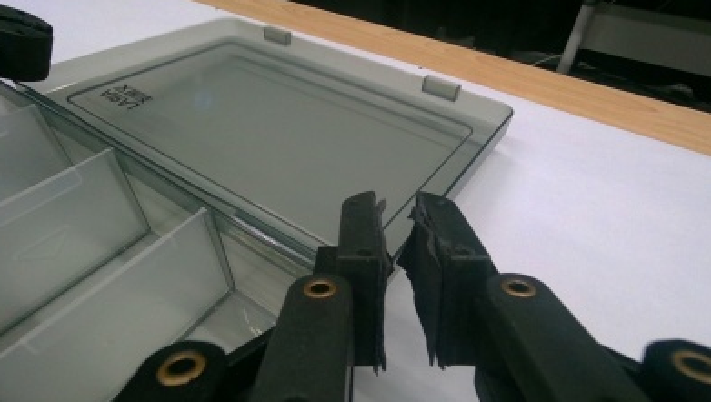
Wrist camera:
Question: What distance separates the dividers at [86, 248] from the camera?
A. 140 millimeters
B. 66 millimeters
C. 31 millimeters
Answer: A

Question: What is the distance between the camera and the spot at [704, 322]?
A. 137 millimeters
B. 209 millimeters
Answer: A

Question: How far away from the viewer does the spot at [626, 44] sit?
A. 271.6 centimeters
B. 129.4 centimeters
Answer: B

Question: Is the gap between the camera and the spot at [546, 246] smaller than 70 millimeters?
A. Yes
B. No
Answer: B

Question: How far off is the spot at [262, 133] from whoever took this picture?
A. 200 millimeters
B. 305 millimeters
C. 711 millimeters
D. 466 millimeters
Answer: A

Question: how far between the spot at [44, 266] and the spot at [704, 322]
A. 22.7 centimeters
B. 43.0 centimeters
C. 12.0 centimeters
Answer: A

